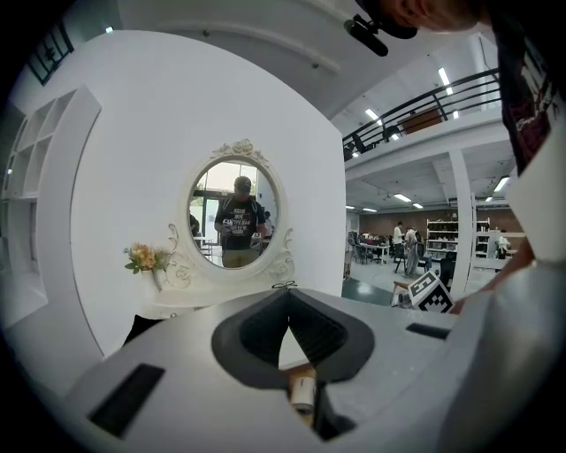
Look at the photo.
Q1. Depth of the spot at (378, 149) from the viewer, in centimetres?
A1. 251.2

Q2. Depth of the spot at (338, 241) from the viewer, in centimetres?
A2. 95.3

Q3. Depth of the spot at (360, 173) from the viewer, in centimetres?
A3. 310.9

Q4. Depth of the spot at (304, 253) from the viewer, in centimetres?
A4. 79.7

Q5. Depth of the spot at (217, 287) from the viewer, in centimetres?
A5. 58.2

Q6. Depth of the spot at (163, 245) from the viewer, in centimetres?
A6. 47.2

